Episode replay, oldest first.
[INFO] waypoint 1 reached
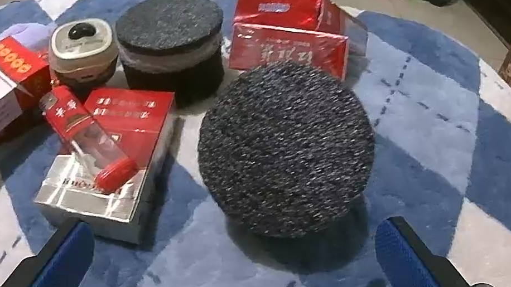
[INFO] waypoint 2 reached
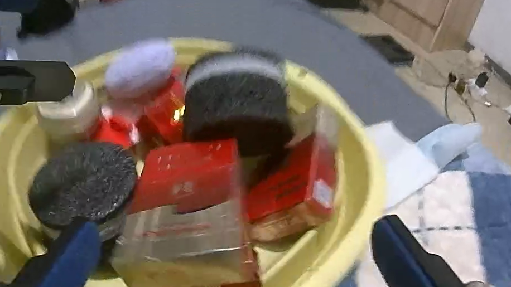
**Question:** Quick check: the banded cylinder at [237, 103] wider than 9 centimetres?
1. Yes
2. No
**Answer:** 2.

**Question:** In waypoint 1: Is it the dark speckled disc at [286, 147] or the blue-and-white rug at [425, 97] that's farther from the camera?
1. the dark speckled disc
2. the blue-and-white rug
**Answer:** 2.

